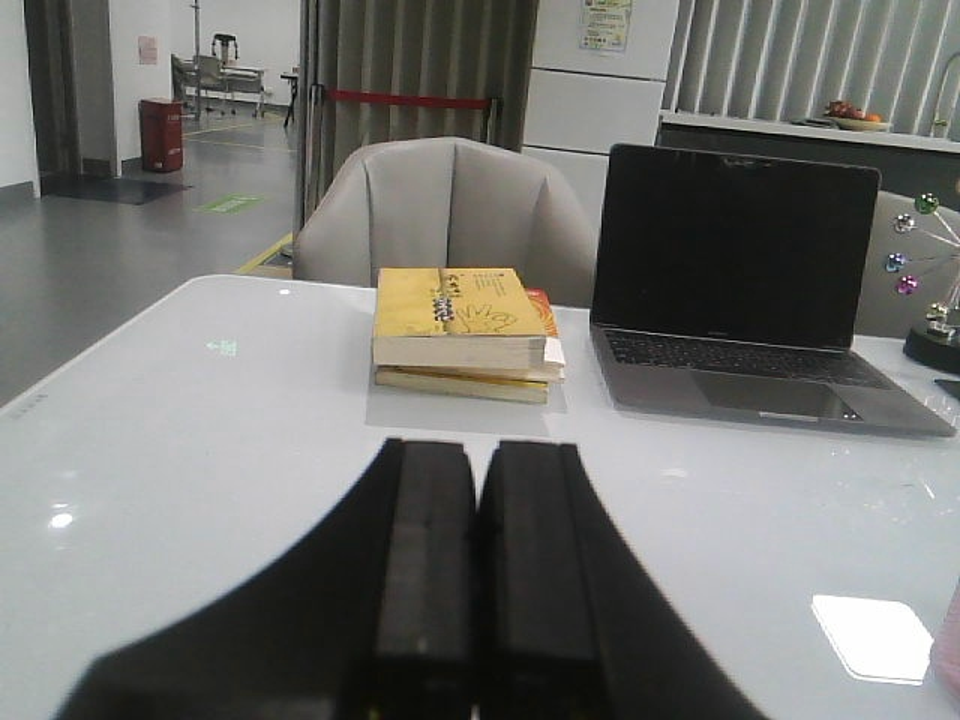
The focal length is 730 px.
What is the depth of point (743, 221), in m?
0.81
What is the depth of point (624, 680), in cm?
6.6
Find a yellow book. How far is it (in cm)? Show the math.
Pixel: (441, 315)
Endpoints: (376, 316), (539, 319)
Size in pixels = √((539 - 376)² + (319 - 316)²) = 163 px
Actual size ≈ 14.1 cm
Distance = focal length · actual size / size in pixels = 730 · 14.1 / 163 = 63.1 cm
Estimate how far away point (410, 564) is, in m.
0.08
